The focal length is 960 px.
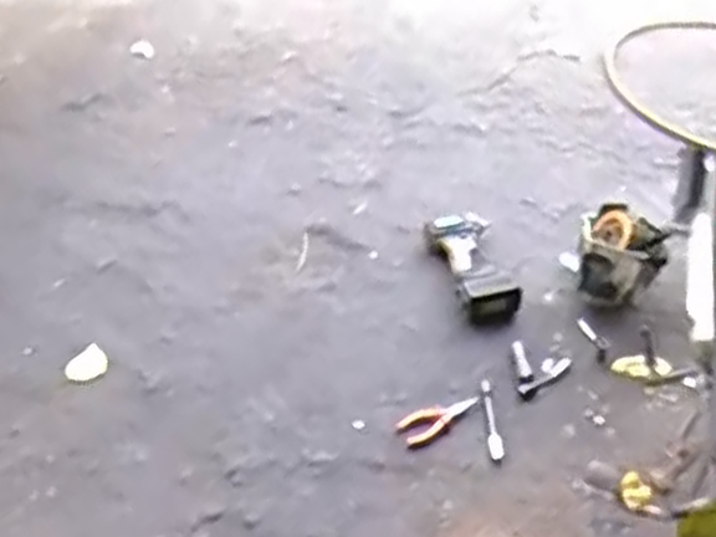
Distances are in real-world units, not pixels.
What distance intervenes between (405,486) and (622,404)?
42.8cm

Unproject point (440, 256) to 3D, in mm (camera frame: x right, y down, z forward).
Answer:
(170, -24, 1976)

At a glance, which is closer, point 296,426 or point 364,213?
point 296,426

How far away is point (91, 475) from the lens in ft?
5.31

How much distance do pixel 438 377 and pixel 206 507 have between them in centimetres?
46.3

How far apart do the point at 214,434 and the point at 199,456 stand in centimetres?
4.7

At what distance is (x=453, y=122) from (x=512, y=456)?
36.95 inches

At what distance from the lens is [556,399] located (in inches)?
67.76

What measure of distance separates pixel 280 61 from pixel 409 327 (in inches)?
36.70

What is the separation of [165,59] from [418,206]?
94.2 centimetres

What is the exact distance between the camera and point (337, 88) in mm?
2344

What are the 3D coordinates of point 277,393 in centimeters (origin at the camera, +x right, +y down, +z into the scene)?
(-14.3, 22.2, 172.4)

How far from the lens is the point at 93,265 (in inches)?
77.98

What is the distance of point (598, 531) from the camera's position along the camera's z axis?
154.9 centimetres

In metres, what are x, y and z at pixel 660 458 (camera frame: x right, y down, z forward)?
(0.523, 0.328, 1.657)

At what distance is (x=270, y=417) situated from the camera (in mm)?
1693

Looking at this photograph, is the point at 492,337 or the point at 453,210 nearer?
the point at 492,337

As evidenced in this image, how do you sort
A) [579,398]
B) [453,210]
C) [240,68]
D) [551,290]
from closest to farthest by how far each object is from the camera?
[579,398] → [551,290] → [453,210] → [240,68]

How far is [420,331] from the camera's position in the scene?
181.0 cm

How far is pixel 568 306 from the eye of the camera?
1872 millimetres

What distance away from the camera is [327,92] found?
232.6 centimetres

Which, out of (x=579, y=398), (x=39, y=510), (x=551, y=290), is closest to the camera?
(x=39, y=510)

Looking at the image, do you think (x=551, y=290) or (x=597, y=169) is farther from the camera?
(x=597, y=169)
